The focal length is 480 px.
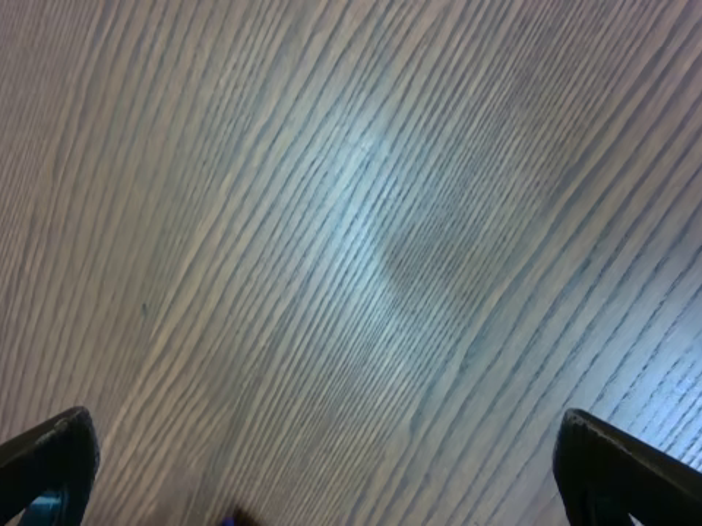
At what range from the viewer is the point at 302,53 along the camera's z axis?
25.8cm

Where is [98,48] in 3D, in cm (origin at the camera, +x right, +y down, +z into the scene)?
(-15.8, -13.5, 28.6)

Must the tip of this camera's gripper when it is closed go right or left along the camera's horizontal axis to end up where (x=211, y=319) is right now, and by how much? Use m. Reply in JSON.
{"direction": "left", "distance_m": 0.082}

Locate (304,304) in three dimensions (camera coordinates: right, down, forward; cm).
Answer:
(-2.7, 2.4, 27.7)

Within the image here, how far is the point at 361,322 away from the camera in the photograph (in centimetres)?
27.1

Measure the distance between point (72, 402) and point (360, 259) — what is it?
237 mm

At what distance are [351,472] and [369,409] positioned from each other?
0.140 feet

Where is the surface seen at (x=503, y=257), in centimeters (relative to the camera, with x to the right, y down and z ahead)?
(7.8, -0.3, 24.9)

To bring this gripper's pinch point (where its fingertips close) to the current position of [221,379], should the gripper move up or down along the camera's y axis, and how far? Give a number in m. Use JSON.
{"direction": "down", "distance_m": 0.039}

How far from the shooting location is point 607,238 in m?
0.237

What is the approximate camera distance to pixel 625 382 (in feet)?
0.800

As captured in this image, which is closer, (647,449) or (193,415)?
(647,449)

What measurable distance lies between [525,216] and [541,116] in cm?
5.0

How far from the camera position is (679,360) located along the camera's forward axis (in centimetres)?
23.7

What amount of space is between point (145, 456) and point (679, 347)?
325mm

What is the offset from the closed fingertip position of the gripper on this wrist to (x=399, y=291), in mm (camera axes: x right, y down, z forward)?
(32, -19, 169)

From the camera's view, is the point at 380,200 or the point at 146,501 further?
the point at 146,501

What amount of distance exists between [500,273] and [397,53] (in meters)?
0.127

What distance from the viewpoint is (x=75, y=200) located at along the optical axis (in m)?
0.305

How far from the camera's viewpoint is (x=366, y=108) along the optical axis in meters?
0.255

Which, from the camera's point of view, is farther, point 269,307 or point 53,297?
point 53,297

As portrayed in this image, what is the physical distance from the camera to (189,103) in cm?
27.7

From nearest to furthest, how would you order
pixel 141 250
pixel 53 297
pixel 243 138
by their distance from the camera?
1. pixel 243 138
2. pixel 141 250
3. pixel 53 297

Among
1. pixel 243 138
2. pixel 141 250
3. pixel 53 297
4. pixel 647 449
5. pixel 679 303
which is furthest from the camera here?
pixel 53 297

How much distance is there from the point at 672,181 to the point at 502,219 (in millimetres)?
76

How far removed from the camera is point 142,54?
280 millimetres

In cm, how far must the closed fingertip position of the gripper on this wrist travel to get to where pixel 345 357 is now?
18.2
